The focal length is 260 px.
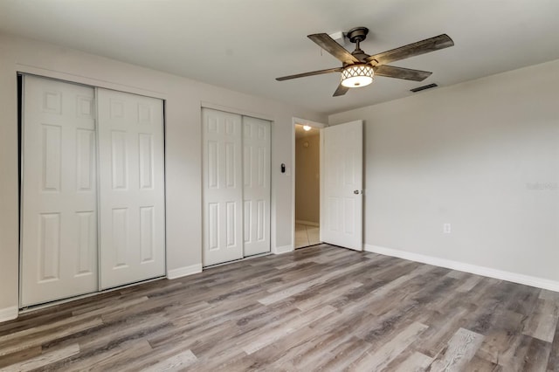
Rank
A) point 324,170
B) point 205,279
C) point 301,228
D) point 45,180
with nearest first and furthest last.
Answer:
point 45,180
point 205,279
point 324,170
point 301,228

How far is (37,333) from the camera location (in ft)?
6.29

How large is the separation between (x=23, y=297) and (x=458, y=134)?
476 cm

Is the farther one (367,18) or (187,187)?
(187,187)

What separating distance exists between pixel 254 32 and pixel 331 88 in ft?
4.96

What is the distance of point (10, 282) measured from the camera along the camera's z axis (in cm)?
212

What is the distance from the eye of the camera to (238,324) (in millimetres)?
2041

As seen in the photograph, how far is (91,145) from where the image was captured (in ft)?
8.29

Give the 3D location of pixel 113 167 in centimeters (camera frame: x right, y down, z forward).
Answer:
(-166, -19, 263)

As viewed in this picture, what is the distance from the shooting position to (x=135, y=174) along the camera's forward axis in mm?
2760

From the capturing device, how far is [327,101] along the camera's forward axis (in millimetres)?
3924

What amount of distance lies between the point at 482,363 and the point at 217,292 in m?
2.10

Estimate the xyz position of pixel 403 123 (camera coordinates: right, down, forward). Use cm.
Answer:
(177, -89, 377)

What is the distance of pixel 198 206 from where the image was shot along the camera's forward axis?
3.18 m

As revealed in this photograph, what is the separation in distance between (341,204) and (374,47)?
2.52 metres

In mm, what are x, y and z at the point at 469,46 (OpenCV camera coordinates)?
(1674, -1228, 2324)

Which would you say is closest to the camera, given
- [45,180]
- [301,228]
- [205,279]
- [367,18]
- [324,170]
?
[367,18]

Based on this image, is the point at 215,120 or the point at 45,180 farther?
the point at 215,120

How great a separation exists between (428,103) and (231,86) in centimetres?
261

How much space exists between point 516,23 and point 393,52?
3.52 feet

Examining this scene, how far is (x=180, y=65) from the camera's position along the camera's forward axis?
271 centimetres

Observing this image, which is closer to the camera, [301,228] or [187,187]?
[187,187]

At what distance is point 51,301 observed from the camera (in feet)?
7.70
